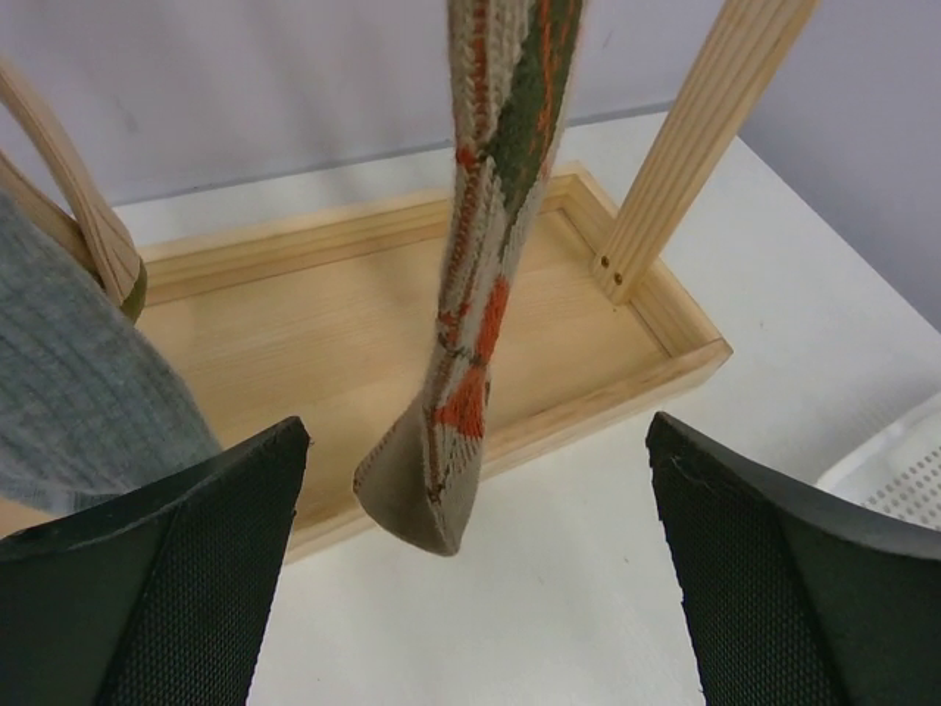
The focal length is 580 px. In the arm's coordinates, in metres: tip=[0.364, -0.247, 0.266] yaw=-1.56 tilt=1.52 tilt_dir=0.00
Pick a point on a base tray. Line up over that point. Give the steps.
Base tray: at (302, 316)
Going straight down, the gripper lands at: (399, 631)
Gap right in the image: about -0.095 m
Gap up in the image: about 0.221 m
Image right, in the arm's axes = (cos(yaw), sin(yaw)) = (cos(-1.56), sin(-1.56)) = (0.011, -1.000)
Image up, in the arm's axes = (-sin(yaw), cos(yaw)) = (1.000, 0.011)
Move = gap right * image right + gap up * image up = -0.095 * (0.011, -1.000) + 0.221 * (1.000, 0.011) = (0.220, 0.097) m
Goal = tip + move = (0.364, -0.247) + (0.220, 0.097) = (0.584, -0.150) m
Length of the move = sqrt(0.220^2 + 0.097^2) = 0.240 m
Already lined up (within 0.02 m)? 0.240 >= 0.02, so no
